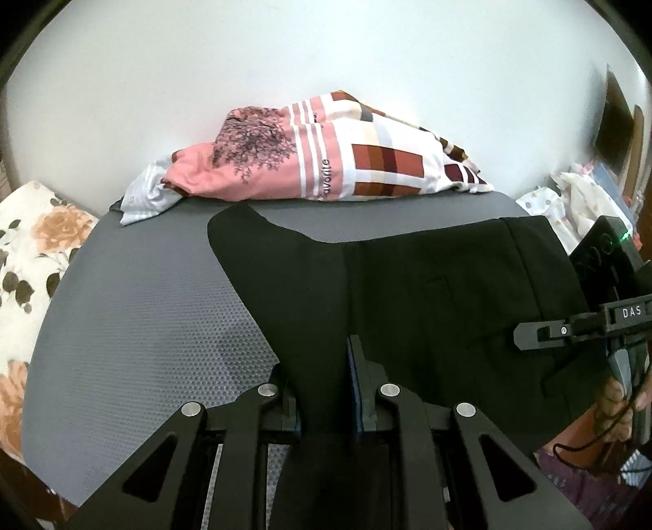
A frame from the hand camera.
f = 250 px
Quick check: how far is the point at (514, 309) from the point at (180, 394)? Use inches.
11.8 inches
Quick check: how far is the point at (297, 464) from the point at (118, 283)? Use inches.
14.5 inches
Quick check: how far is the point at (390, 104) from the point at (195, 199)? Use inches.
19.9 inches
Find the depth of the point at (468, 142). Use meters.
0.616 meters
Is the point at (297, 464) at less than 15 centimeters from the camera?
yes
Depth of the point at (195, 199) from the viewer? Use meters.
0.448 meters
